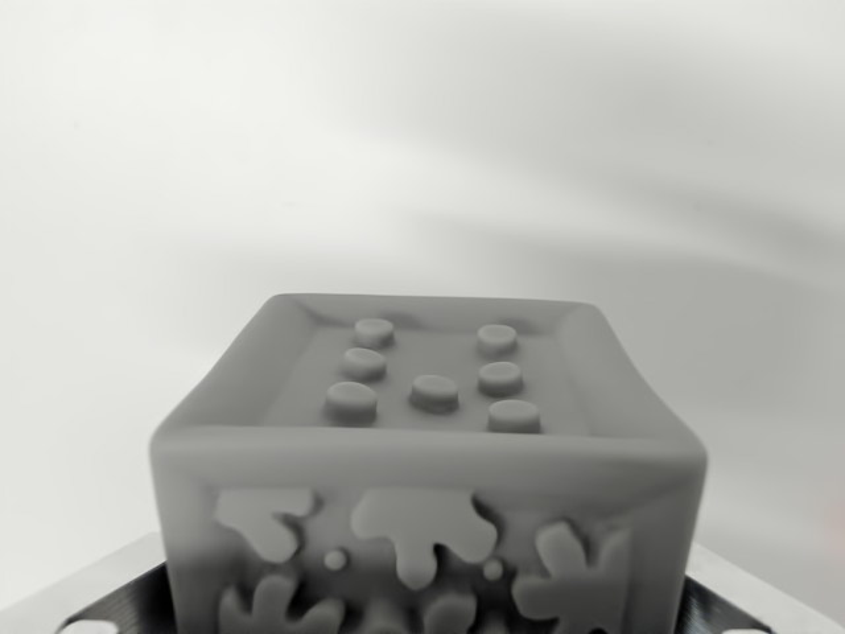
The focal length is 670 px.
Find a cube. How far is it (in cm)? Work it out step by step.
Location: (412, 465)
Endpoints: (152, 464), (705, 464)
Size in the image = 705 - 152 = 553 px
Physical size ≈ 5.9 cm
Distance = focal length · physical size / size in the image = 670 · 5.9 / 553 = 7.1 cm
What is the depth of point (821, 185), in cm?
21.8
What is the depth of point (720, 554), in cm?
25.7
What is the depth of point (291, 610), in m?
0.08
